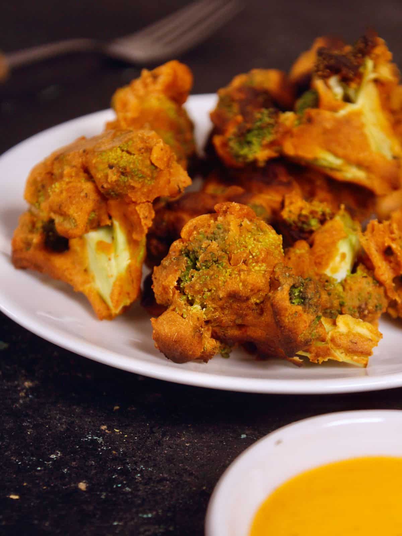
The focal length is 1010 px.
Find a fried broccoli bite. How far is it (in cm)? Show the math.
Pixel: (233, 292)
Edge pixels: (162, 264), (373, 345)
Size in pixels = √((373 - 162)² + (345 - 264)²) = 226 px
Real size ≈ 6.5 cm
Distance = focal length · real size / size in pixels = 1010 · 6.5 / 226 = 29.0 cm
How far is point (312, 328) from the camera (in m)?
0.286
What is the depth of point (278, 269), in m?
0.291
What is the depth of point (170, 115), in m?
0.351
